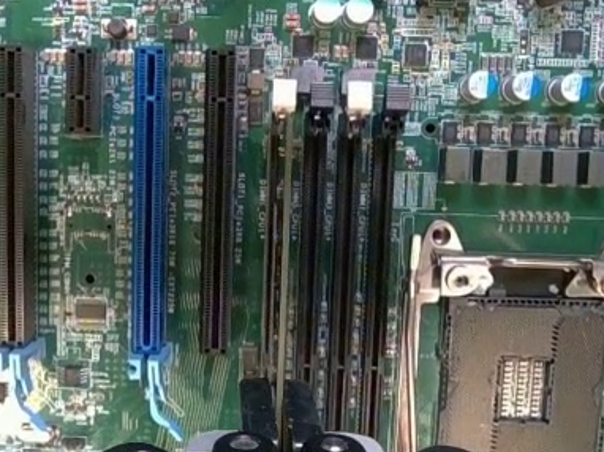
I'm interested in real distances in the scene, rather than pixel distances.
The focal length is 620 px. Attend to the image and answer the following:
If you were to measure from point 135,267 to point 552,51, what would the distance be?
0.454ft

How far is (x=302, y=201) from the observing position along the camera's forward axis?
18.7cm

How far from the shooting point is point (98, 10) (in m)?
0.178

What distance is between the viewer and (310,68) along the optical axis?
18.3 centimetres

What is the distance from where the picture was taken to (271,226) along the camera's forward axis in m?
0.187

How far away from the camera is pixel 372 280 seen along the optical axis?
0.625ft

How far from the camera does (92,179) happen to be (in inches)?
7.17

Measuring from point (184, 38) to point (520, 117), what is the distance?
0.102 metres

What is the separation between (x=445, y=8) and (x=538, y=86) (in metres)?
0.035

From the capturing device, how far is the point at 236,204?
0.187 m

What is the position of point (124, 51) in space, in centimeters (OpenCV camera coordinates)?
(-5.3, -5.2, 17.9)

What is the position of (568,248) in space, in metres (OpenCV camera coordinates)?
(0.080, 0.007, 0.198)

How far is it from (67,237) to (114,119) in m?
0.039

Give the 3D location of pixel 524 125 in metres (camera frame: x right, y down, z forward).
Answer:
(0.065, -0.030, 0.192)

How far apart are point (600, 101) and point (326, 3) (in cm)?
8.6

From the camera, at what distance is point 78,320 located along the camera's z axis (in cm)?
18.6

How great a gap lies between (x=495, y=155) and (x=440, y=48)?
0.116 ft

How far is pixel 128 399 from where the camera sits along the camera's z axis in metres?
0.190

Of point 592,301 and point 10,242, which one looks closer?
point 10,242

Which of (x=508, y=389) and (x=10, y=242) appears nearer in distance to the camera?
(x=10, y=242)
